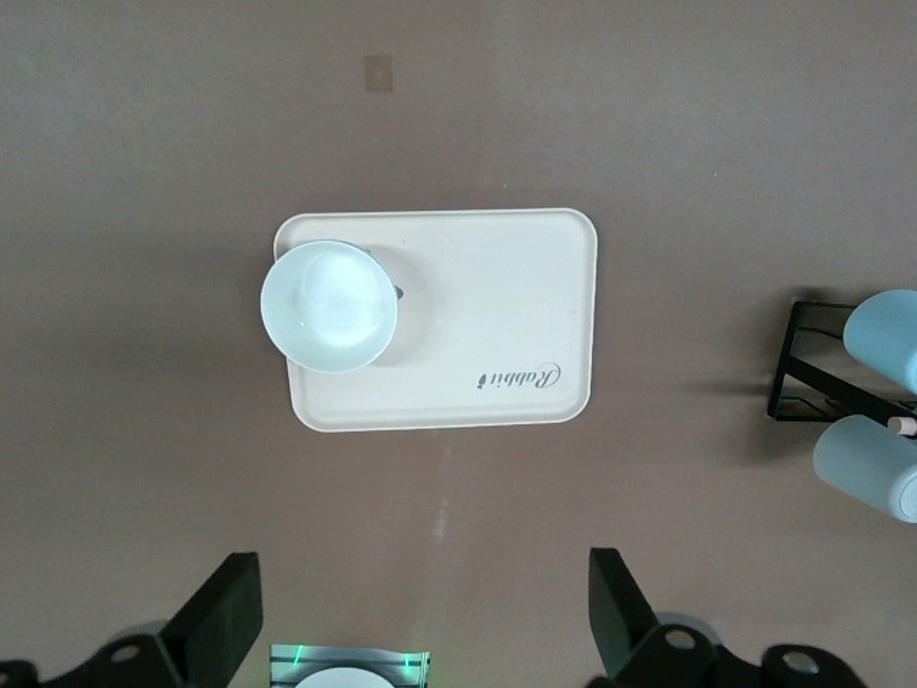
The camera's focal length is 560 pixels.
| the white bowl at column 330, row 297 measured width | 4.6 inches |
